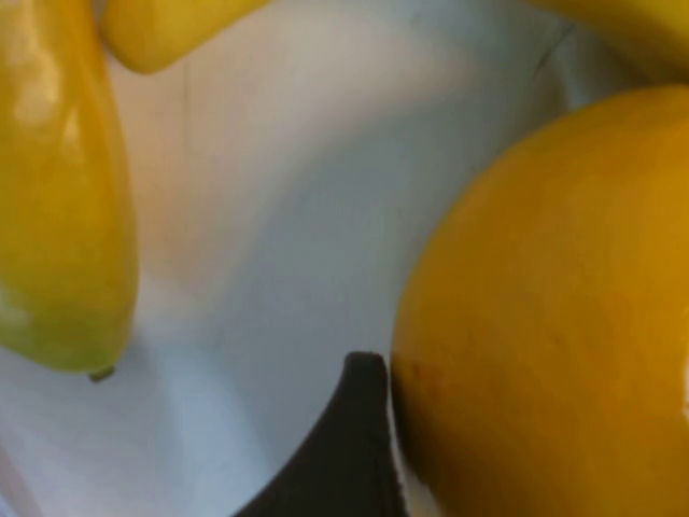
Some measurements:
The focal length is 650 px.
- the spot at (x=231, y=72) camera range: 12.0cm
- viewer distance to the spot at (x=140, y=349): 13.6cm
- the spot at (x=178, y=111) depth estimate: 12.2cm
- range to the spot at (x=338, y=264): 13.1cm
- range to the spot at (x=390, y=95): 12.3cm
- camera depth of the spot at (x=293, y=302): 13.5cm
- the spot at (x=314, y=170) camera range: 12.6cm
